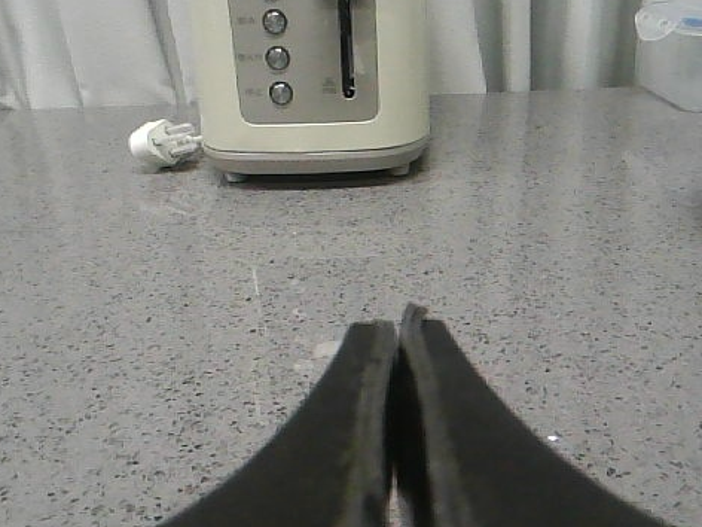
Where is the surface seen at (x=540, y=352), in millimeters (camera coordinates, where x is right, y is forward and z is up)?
(73, 280, -34)

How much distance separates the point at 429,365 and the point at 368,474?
0.090 feet

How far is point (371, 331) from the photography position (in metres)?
0.116

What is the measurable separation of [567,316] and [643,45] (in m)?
0.409

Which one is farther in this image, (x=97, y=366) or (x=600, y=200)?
(x=600, y=200)

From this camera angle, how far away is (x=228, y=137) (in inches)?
17.30

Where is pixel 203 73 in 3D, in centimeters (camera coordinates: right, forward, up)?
(-8.8, 43.1, 11.2)

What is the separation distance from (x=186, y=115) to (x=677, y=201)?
0.415 meters

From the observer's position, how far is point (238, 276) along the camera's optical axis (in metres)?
0.353

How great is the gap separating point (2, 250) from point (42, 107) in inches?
13.34

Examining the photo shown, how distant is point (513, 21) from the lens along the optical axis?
65.1cm

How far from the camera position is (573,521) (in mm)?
66

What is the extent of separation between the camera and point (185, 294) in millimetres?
339

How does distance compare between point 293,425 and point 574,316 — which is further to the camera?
point 574,316

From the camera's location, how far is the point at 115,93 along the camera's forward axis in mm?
679

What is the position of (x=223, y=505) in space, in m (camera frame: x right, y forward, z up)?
(-0.012, 0.071, -0.022)

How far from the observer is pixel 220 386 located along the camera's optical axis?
0.900 ft

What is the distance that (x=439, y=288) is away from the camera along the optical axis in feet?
1.085

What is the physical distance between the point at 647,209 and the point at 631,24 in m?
0.360

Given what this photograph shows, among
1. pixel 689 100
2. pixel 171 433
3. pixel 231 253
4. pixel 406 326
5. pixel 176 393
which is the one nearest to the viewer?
pixel 406 326

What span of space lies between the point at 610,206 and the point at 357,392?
0.344 m

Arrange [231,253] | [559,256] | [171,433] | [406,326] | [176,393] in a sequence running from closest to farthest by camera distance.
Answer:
1. [406,326]
2. [171,433]
3. [176,393]
4. [559,256]
5. [231,253]

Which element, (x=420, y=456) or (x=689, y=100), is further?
(x=689, y=100)
